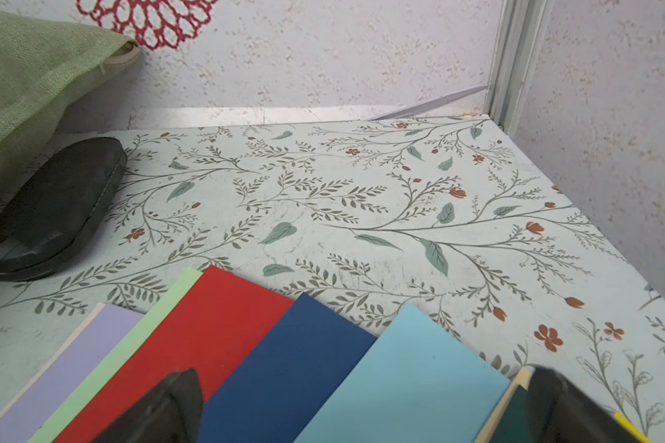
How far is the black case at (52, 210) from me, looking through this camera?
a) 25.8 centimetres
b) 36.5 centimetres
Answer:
a)
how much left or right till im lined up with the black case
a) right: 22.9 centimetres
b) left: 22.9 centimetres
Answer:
b)
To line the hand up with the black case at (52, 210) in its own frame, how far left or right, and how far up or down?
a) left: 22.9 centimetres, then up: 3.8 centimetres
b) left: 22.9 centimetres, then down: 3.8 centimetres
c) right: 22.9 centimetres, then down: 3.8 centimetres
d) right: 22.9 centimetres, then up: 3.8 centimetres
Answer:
b)
